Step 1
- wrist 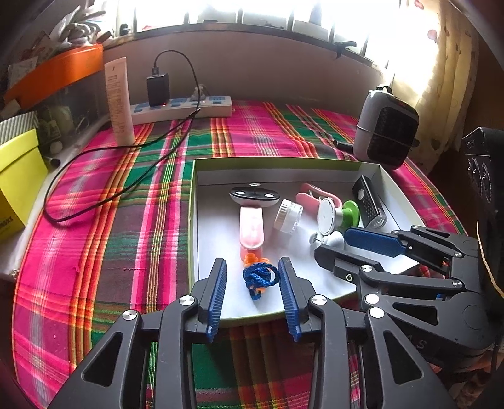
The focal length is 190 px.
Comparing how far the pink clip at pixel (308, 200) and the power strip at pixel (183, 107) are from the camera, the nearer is the pink clip.
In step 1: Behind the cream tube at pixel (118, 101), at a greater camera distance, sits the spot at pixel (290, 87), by 26.5 cm.
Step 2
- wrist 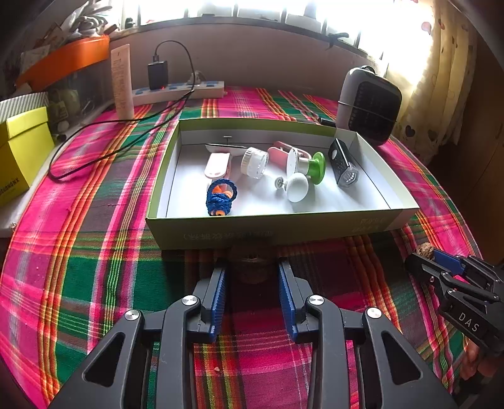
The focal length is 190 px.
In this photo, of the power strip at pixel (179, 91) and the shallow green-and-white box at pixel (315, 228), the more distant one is the power strip.
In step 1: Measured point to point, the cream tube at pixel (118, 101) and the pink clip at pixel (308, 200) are 29.1 cm apart.
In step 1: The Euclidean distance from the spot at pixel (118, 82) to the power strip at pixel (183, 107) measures 15.1 cm.
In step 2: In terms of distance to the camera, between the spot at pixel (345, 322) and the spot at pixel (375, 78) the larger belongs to the spot at pixel (375, 78).
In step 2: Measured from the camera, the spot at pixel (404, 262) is 14.3 cm away.
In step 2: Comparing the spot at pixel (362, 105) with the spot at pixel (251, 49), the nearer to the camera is the spot at pixel (362, 105).
